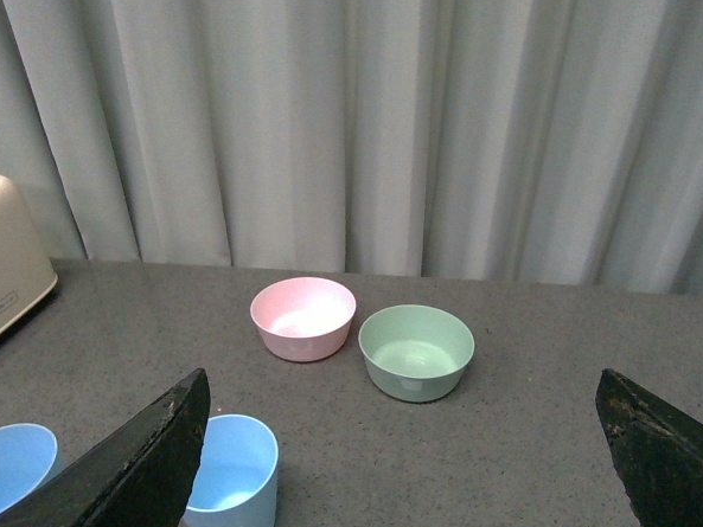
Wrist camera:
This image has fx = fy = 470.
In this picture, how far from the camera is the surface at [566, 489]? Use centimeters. Approx. 38.0 centimeters.
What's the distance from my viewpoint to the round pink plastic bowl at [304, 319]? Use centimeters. Approx. 58.7 centimeters.
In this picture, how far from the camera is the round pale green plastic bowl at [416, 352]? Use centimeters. Approx. 52.9 centimeters.
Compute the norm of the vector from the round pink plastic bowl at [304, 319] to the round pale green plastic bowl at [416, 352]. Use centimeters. Approx. 14.8 centimeters.
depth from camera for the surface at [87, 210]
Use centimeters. Approx. 66.8 centimeters.
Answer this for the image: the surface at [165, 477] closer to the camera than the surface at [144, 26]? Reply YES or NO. YES.
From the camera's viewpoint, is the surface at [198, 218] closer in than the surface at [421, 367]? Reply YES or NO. NO.
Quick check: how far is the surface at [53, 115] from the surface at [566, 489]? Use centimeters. Approx. 68.5 centimeters.
